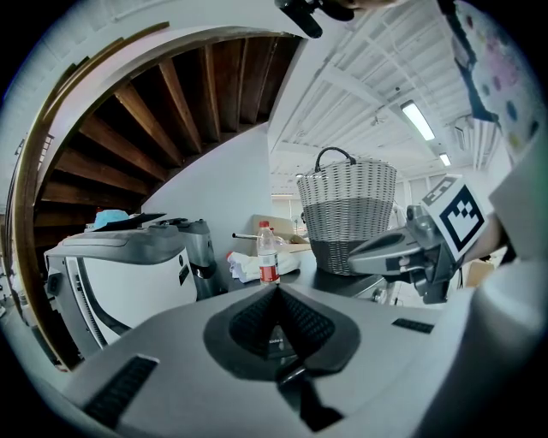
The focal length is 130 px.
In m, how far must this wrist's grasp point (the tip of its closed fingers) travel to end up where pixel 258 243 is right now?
0.294

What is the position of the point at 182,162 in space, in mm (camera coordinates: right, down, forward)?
(-1123, -701, 1308)

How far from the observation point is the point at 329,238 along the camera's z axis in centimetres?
46.8

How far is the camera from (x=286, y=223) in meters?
1.731

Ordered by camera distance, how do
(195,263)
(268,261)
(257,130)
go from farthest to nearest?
1. (257,130)
2. (195,263)
3. (268,261)

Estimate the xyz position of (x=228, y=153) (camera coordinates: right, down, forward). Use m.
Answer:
(-0.606, -0.856, 1.519)

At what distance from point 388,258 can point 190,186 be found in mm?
1786

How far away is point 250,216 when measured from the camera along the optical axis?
168.0 cm

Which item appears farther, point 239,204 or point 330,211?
point 239,204

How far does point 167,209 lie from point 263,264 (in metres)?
1.601

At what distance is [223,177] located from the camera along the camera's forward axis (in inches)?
59.96

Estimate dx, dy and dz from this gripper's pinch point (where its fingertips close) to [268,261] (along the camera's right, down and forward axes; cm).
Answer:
(-2.8, 7.4, 27.1)

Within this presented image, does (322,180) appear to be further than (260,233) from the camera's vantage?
Yes

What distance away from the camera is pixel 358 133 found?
1929 mm

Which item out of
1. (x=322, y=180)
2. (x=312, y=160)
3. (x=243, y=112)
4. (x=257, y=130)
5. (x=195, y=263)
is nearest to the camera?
(x=322, y=180)

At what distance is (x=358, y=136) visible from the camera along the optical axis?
6.686ft

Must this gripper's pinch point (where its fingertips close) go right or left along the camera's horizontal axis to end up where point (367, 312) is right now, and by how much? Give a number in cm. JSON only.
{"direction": "right", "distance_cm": 4.1}

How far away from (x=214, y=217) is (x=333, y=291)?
1.512m

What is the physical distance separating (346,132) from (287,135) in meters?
1.120

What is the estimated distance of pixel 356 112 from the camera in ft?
4.650

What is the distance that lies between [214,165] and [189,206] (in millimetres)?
596

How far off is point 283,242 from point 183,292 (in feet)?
2.870

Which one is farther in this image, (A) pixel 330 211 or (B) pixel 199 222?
(B) pixel 199 222

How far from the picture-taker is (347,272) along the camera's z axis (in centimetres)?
42.5

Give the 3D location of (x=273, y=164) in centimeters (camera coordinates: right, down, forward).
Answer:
(-3.5, -144.7, 325.7)

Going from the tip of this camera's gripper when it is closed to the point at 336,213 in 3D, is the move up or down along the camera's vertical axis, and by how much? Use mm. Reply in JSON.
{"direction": "up", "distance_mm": 74}

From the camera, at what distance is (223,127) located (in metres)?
1.369
